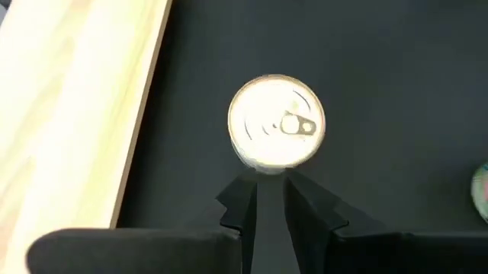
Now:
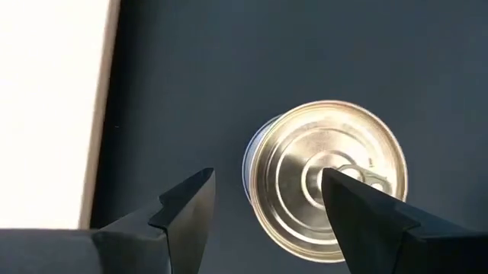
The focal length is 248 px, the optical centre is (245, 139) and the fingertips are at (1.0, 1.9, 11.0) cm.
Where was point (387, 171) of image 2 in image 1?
[314, 114]
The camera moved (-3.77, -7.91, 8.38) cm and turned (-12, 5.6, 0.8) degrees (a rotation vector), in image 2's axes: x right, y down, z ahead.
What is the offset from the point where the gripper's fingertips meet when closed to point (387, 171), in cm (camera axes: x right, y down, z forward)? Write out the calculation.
In image 1: (314, 114)
Lens distortion: small
Without the rotation = (314, 114) rotated by (12, -5.6, -0.8) degrees = (290, 60)
Shift in y = 60 - 171 = -111 px
Pixels from centre = 60 - 139 = -79 px
Depth = (focal length * move down - pixels from centre * move ahead) / shift = (248 * (-7.91) - (-79) * 8.38) / (-111) = (-1961.68 - (-662.02)) / (-111) = -1299.66 / (-111) = 11.7 cm
Right of the camera = (x - centre x) * depth / focal length = (387 - 245) * 11.7 / 248 = 6.7 cm
Down from the camera = (y - centre y) * depth / focal length = (171 - 139) * 11.7 / 248 = 1.5 cm
From the fingertips = (right, down, depth) - fingertips = (6.7, 1.5, 11.7) - (1.0, 1.9, 11.0) = (5.7, -0.4, 0.7) cm
Would the fingertips close on that exact spot? no
